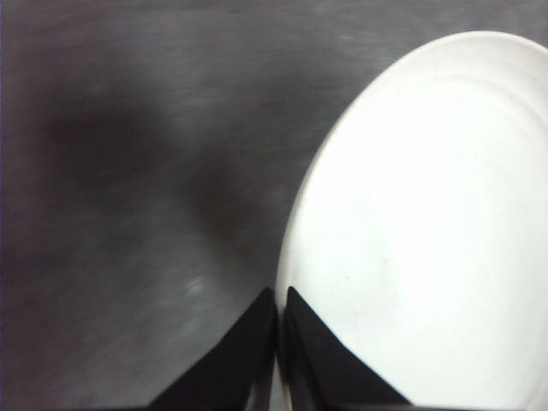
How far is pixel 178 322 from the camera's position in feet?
0.830

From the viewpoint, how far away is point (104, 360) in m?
0.234

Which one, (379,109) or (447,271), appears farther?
(447,271)

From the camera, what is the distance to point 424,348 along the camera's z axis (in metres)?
0.161

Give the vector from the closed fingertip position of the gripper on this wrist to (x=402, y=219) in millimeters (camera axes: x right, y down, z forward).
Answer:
(47, -24, 29)

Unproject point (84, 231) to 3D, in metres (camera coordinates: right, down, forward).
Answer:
(-0.124, 0.016, 0.248)

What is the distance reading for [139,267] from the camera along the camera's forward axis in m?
0.253

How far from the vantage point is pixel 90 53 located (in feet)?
0.914

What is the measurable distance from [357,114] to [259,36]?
234 mm

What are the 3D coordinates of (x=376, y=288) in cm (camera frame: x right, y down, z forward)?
(3.6, 3.1, 14.7)

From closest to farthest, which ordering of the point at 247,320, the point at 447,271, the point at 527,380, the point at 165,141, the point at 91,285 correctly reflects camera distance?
the point at 247,320
the point at 447,271
the point at 527,380
the point at 91,285
the point at 165,141

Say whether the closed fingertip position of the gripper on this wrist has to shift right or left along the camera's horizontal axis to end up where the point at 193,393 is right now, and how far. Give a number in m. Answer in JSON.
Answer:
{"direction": "left", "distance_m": 0.017}

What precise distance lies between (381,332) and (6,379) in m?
0.209

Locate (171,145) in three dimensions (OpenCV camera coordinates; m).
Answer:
(-0.079, -0.043, 0.281)

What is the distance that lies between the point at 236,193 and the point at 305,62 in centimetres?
13.9

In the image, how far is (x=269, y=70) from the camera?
327 mm

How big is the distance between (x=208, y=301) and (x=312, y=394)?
0.198 meters

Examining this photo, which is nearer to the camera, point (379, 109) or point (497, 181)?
point (379, 109)

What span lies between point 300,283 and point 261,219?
0.168 m

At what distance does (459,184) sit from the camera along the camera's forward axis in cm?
16.7

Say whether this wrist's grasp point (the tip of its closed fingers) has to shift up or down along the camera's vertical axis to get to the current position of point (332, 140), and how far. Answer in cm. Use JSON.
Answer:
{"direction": "up", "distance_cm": 5.1}

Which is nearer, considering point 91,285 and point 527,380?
point 527,380

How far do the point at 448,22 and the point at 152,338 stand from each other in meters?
0.421

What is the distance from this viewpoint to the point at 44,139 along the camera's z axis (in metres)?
0.254

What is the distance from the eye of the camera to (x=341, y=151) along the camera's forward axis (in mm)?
131

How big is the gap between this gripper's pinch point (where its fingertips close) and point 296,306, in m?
0.017

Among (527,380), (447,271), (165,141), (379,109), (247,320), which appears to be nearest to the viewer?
(247,320)
